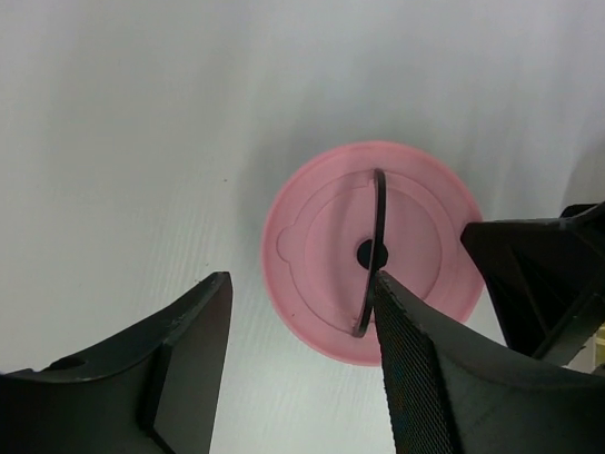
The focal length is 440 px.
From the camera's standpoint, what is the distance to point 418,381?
8.9cm

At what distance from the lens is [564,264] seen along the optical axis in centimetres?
16.6

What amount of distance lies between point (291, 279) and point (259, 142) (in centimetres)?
11.4

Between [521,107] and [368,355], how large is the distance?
20.4cm

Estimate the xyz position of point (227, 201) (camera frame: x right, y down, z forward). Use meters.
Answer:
(-0.053, -0.018, 0.308)

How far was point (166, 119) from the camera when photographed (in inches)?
12.10

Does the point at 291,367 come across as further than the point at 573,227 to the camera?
Yes

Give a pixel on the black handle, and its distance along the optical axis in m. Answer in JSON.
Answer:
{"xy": [378, 250], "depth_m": 0.230}

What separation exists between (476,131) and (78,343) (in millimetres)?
323

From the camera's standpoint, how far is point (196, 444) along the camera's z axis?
0.334ft

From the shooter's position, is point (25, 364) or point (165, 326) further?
point (25, 364)

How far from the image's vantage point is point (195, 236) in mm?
309

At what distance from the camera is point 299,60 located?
1.001 ft

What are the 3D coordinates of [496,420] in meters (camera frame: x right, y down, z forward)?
(0.024, 0.024, 0.054)

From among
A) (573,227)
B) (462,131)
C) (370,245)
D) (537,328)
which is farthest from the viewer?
(462,131)

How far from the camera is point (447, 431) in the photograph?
0.071 metres

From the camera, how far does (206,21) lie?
305 mm

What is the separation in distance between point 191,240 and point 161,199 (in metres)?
0.036
